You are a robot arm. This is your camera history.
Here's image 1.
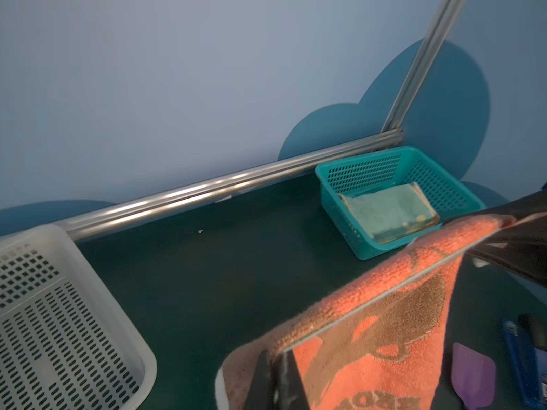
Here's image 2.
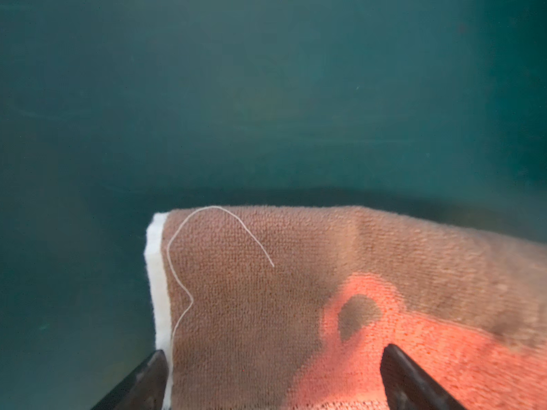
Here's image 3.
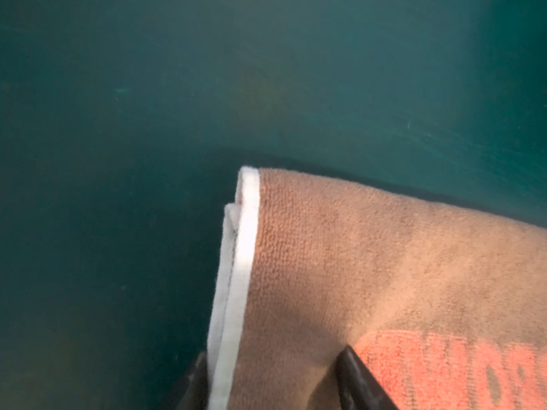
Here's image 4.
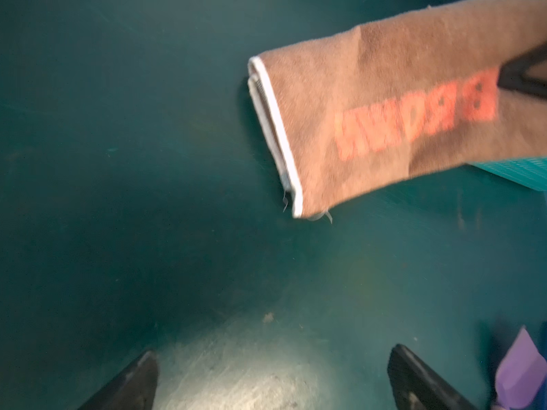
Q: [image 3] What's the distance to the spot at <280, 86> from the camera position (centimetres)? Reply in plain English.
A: Depth: 11.8 centimeters.
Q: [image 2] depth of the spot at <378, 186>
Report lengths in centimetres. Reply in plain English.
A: 11.8 centimeters or so.
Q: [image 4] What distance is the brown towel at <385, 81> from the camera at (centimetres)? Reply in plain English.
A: 19.4 centimeters from the camera.
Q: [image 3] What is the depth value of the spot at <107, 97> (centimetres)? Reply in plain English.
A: Estimated at 9.5 centimeters.
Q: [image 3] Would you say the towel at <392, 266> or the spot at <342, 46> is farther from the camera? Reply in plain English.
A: The farther one is the spot at <342, 46>.
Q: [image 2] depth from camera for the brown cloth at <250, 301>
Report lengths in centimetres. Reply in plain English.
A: Looks like 10.1 centimeters.
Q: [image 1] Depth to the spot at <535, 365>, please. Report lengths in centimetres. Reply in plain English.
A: Depth: 38.2 centimeters.
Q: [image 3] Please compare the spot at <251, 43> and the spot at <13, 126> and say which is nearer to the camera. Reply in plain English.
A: Pretty sure it's the spot at <13, 126>.
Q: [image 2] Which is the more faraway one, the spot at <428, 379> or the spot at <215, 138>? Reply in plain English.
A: Looks like the spot at <215, 138>.
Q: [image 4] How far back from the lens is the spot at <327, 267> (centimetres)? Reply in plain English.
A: Maybe 19.6 centimeters.
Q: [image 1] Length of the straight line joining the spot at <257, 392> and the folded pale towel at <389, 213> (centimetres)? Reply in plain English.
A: It's about 59.7 centimeters.
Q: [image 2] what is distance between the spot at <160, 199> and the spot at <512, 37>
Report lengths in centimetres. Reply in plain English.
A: My estimate is 20.6 centimeters.
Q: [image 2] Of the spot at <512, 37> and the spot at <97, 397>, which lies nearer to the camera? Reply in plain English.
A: The spot at <97, 397>.
